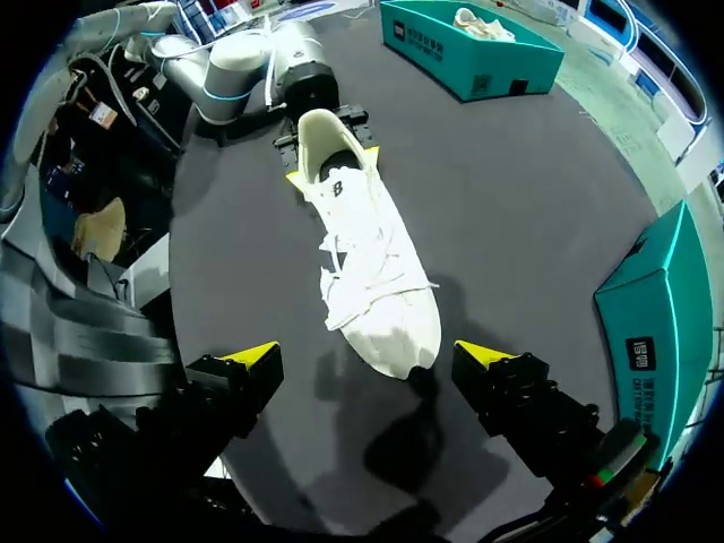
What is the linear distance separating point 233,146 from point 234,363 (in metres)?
0.473

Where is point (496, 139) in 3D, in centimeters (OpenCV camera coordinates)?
(21.3, -19.9, 31.9)

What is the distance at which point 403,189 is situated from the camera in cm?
31.0

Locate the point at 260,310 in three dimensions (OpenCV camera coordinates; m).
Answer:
(-0.138, 0.066, 0.286)

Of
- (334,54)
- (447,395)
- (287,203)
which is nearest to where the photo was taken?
(447,395)

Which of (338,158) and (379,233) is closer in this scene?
(379,233)

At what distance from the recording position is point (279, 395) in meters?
0.250

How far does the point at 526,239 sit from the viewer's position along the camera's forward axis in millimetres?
267

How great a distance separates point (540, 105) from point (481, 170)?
0.298 m

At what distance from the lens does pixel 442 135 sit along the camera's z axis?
1.088 ft

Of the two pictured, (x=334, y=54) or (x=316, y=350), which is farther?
(x=334, y=54)

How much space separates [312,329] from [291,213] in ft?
0.533

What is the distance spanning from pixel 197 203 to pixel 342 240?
346 mm

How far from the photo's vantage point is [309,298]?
0.928 feet

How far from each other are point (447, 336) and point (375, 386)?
99 millimetres

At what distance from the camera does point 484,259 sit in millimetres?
268

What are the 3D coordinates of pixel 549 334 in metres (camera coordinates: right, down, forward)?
(0.230, 0.094, 0.227)

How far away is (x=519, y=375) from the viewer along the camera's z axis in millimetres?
68

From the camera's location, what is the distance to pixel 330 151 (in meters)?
0.269

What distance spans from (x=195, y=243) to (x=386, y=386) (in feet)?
1.214

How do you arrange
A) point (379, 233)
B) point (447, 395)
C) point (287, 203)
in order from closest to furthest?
point (379, 233), point (447, 395), point (287, 203)

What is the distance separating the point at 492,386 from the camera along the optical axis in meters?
0.072

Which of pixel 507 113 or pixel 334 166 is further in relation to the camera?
pixel 507 113
